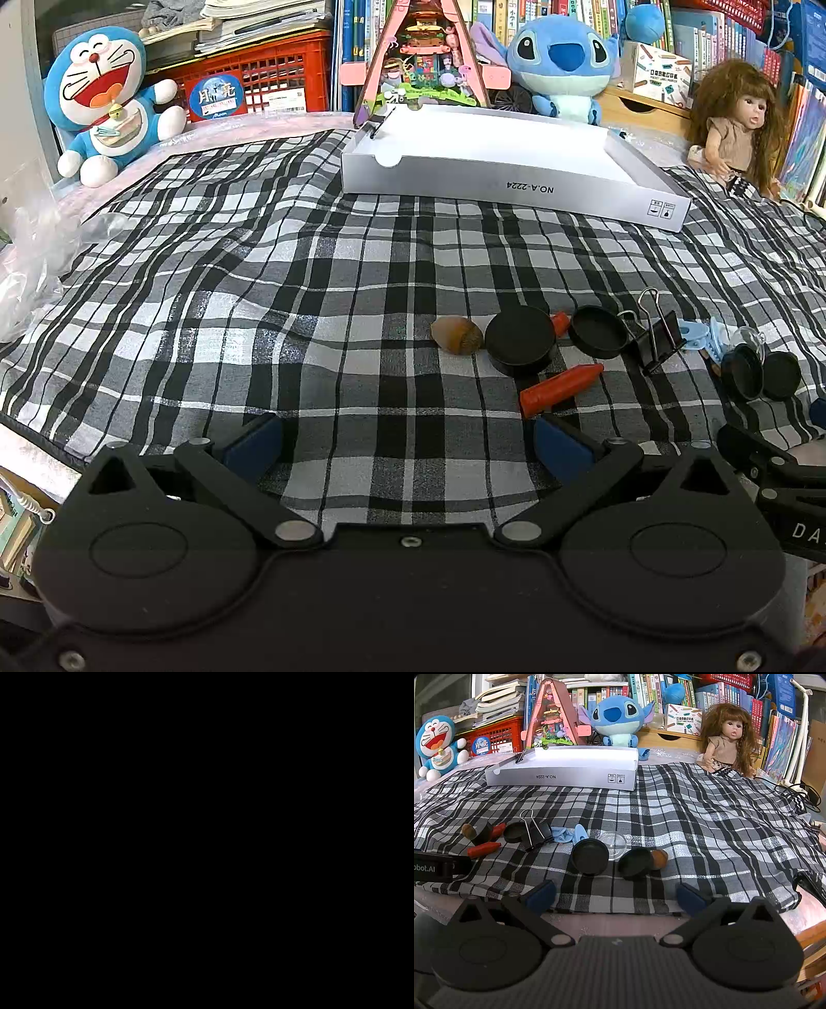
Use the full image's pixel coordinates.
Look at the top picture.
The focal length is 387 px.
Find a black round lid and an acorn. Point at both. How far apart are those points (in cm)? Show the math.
Black round lid: at (520, 340), depth ≈ 17.1 cm
Acorn: at (457, 334), depth ≈ 17.3 cm
Difference in the image plane ≈ 2.9 cm
Depth difference = 17.3 − 17.1 = 0.2 cm
Straight-line distance = √(difference in the image plane² + depth difference²) = √(2.9² + 0.2²) = 2.9 cm
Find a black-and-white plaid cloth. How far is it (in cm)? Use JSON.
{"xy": [258, 310], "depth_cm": 18.7}
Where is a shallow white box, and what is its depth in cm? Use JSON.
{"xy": [516, 170], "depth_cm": 26.1}
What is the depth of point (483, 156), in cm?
36.1
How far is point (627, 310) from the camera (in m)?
0.201
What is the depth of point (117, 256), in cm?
24.3
